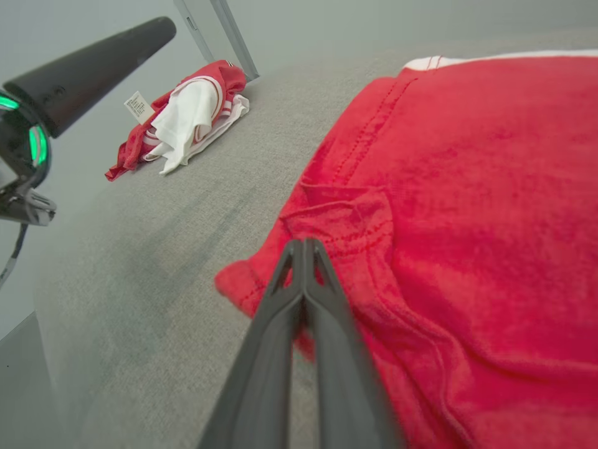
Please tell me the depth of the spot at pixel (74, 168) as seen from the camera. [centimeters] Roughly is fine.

76 cm or so.

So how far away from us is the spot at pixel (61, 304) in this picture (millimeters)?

Maybe 254 mm.

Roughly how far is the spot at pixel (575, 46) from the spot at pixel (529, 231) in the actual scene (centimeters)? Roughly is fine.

23 cm or so.

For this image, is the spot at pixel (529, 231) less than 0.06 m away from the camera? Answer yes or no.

No

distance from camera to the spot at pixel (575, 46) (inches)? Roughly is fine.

It's roughly 9 in from the lens.

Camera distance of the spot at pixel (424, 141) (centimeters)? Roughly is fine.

The depth is 11 cm.

